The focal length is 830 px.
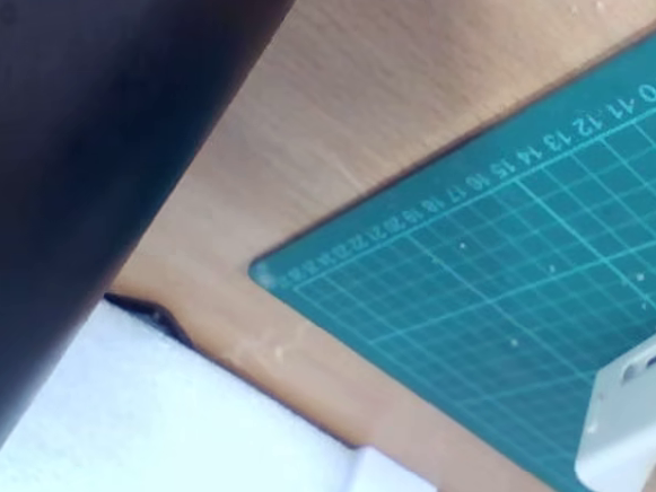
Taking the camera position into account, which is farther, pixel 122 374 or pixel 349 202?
pixel 122 374

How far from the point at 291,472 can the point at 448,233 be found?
0.306 meters

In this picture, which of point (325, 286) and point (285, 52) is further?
point (325, 286)

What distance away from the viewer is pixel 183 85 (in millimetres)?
213

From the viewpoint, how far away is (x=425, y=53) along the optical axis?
321mm

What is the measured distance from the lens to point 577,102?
0.999 feet

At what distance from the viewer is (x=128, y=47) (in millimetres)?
197

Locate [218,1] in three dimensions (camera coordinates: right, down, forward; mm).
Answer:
(-27, -61, 220)

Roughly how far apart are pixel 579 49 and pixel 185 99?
5.80 inches

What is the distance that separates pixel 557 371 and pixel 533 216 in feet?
0.422

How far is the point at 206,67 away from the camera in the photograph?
22.1 centimetres

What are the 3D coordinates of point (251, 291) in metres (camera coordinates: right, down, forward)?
(-0.048, 0.028, 0.522)

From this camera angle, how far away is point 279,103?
37.6 centimetres

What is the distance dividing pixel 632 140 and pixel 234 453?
402 millimetres

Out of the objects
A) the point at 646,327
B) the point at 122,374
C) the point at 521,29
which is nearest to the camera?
the point at 521,29

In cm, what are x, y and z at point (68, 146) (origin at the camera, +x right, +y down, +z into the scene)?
(-5.4, -2.1, 18.5)

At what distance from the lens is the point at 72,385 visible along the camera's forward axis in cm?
56.7

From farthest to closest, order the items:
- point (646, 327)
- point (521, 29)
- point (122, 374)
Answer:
point (122, 374) > point (646, 327) > point (521, 29)

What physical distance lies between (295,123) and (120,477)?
304mm

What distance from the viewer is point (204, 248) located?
0.503 meters

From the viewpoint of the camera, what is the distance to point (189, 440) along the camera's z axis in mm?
596

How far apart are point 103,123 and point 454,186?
0.666ft

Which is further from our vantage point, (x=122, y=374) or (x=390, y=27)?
(x=122, y=374)
